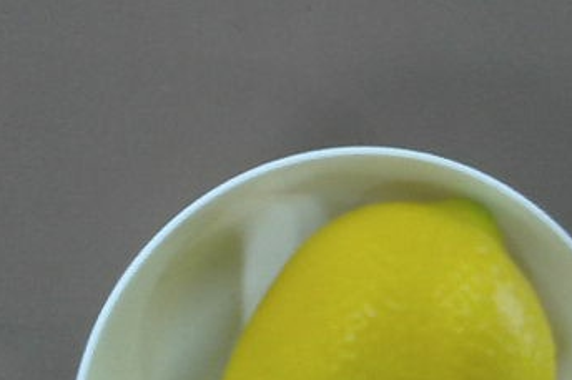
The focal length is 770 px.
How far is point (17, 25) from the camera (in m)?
0.210
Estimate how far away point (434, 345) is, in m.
0.155
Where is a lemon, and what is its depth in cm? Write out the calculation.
Pixel: (393, 355)
Endpoints: (240, 338), (551, 338)
Apparent size = 551 − 240 = 311 px
True size ≈ 6.8 cm
Distance = focal length × true size ÷ apparent size = 770 × 6.8 ÷ 311 = 16.8 cm
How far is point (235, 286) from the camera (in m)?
0.191
